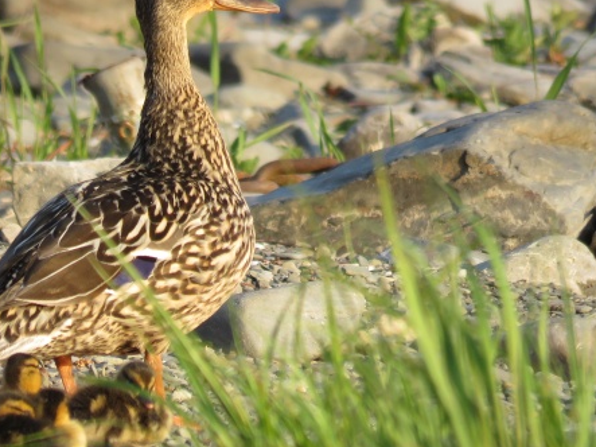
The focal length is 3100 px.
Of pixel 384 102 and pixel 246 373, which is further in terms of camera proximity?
pixel 384 102

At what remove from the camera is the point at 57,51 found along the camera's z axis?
1839 cm

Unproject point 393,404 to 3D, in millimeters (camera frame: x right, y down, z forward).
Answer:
(162, 306, 5251)

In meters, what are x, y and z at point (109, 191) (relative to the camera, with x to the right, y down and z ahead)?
(-0.57, -0.09, 9.29)

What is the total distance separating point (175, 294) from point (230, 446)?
333 centimetres

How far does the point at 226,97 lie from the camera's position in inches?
698

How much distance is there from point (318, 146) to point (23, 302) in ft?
22.9

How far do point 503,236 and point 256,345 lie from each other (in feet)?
9.86

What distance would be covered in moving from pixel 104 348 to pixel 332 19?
14.4 metres

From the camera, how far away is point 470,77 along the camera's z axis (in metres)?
18.4

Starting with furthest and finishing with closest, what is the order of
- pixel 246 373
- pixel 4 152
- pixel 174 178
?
pixel 4 152
pixel 174 178
pixel 246 373

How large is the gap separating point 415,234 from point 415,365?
6.88m

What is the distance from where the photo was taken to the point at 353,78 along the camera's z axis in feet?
63.2

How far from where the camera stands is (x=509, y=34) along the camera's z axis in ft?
66.7

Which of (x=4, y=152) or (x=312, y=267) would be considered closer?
(x=312, y=267)

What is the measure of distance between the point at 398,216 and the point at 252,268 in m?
0.95

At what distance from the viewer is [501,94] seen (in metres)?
17.8

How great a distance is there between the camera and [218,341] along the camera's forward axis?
10.2m

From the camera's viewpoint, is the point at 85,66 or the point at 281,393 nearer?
the point at 281,393

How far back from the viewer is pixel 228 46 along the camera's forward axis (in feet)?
62.7

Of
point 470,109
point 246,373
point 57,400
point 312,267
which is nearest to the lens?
point 246,373

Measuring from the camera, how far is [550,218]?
1217 cm

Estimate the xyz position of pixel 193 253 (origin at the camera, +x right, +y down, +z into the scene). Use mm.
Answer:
(-304, 88, 8967)
